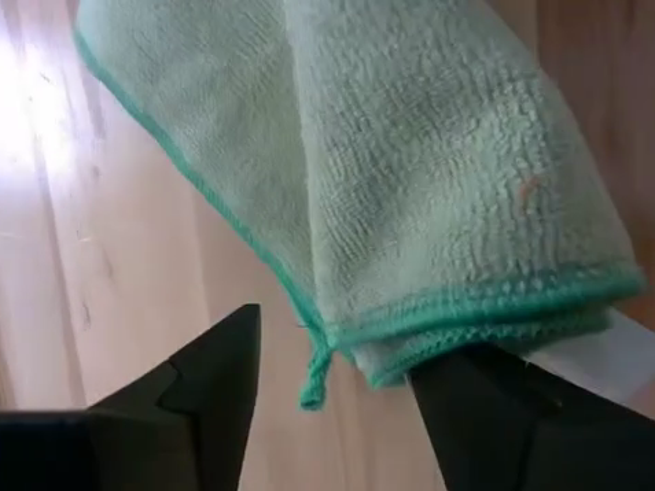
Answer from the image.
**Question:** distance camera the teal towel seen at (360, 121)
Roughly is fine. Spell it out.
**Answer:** Nine centimetres

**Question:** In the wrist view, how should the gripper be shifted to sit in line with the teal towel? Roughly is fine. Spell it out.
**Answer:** Zero centimetres to the right, five centimetres up

